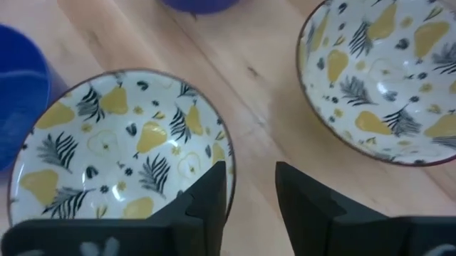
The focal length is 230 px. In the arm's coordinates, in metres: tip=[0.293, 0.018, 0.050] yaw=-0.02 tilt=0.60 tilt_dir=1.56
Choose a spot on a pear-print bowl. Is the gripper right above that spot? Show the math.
Pear-print bowl: at (127, 139)
Where the gripper would land: (244, 174)
Offset right in the picture ≈ -0.083 m
Offset up in the picture ≈ 0.022 m
Picture right, in the arm's axes = (cos(yaw), sin(yaw)) = (cos(-0.02), sin(-0.02)) = (1.000, -0.020)
Picture up, in the arm's axes = (-sin(yaw), cos(yaw)) = (0.020, 1.000)
Move = offset right · picture right + offset up · picture up = -0.083 · (1.000, -0.020) + 0.022 · (0.020, 1.000) = (-0.083, 0.024) m
New position = tip + move = (0.293, 0.018) + (-0.083, 0.024) = (0.210, 0.042) m
Length of the move = √((-0.083)² + 0.024²) = 0.086 m
Lined up (within 0.02 m)? 0.086 ≥ 0.02, so no
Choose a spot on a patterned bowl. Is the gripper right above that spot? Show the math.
Patterned bowl: at (375, 49)
Where the gripper would land: (244, 174)
Offset right in the picture ≈ 0.103 m
Offset up in the picture ≈ 0.095 m
Picture right, in the arm's axes = (cos(yaw), sin(yaw)) = (cos(-0.02), sin(-0.02)) = (1.000, -0.020)
Picture up, in the arm's axes = (-sin(yaw), cos(yaw)) = (0.020, 1.000)
Move = offset right · picture right + offset up · picture up = 0.103 · (1.000, -0.020) + 0.095 · (0.020, 1.000) = (0.105, 0.093) m
New position = tip + move = (0.293, 0.018) + (0.105, 0.093) = (0.398, 0.111) m
Length of the move = √(0.105² + 0.093²) = 0.140 m
Lined up (within 0.02 m)? 0.140 ≥ 0.02, so no
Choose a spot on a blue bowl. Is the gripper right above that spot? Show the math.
Blue bowl: at (32, 84)
Where the gripper would land: (244, 174)
Offset right in the picture ≈ -0.172 m
Offset up in the picture ≈ 0.071 m
Picture right, in the arm's axes = (cos(yaw), sin(yaw)) = (cos(-0.02), sin(-0.02)) = (1.000, -0.020)
Picture up, in the arm's axes = (-sin(yaw), cos(yaw)) = (0.020, 1.000)
Move = offset right · picture right + offset up · picture up = -0.172 · (1.000, -0.020) + 0.071 · (0.020, 1.000) = (-0.171, 0.074) m
New position = tip + move = (0.293, 0.018) + (-0.171, 0.074) = (0.122, 0.092) m
Length of the move = √((-0.171)² + 0.074²) = 0.186 m
Lined up (within 0.02 m)? 0.186 ≥ 0.02, so no
